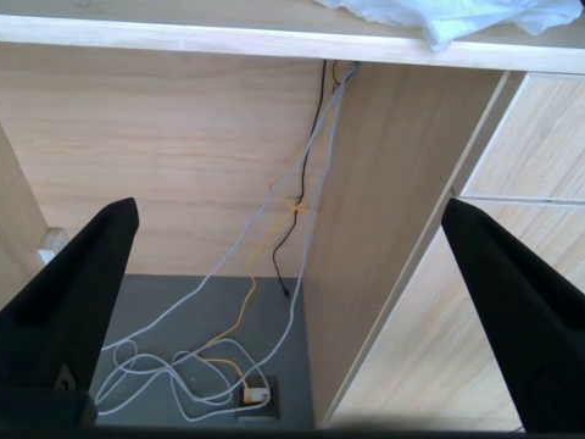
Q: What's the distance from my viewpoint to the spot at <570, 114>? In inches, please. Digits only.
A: 13.2
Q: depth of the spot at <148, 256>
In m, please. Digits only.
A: 1.211
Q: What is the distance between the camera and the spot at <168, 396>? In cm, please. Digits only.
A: 103.9
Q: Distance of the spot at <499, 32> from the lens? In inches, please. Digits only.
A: 11.7
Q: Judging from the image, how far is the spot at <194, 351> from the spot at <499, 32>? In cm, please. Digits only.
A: 105.5
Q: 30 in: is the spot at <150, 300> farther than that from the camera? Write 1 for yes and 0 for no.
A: 1
